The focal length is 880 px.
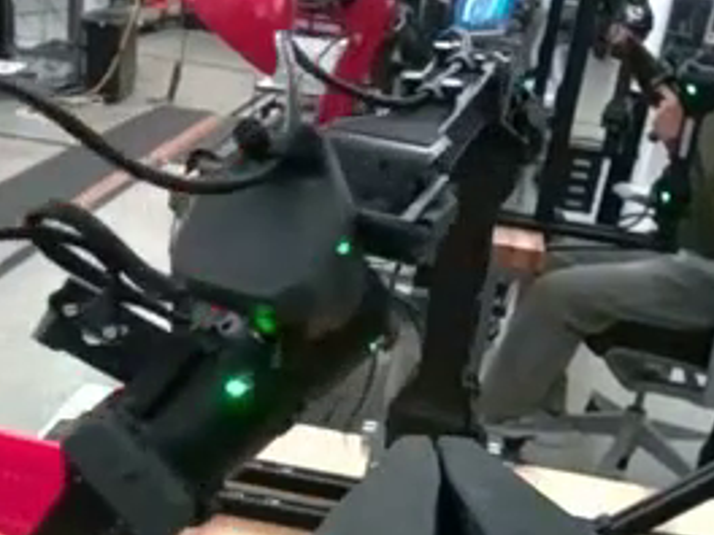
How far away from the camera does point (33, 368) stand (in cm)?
275.7

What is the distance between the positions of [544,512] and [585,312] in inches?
77.40

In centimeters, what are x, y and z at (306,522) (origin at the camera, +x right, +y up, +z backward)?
(-4.8, -24.5, -82.3)

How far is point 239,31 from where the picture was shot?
0.601m

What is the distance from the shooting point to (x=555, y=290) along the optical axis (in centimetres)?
197.5

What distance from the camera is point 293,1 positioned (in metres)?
0.624

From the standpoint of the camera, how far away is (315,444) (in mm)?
950

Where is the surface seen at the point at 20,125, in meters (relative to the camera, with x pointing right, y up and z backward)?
(-2.051, 0.857, -5.422)

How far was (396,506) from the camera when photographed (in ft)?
0.266

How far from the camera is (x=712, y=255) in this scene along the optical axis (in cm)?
193.3

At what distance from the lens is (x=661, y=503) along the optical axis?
771 mm

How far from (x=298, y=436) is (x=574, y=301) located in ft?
3.793

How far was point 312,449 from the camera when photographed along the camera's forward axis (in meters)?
0.937

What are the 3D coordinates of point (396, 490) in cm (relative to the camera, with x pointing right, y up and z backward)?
(0.4, -2.2, -8.5)
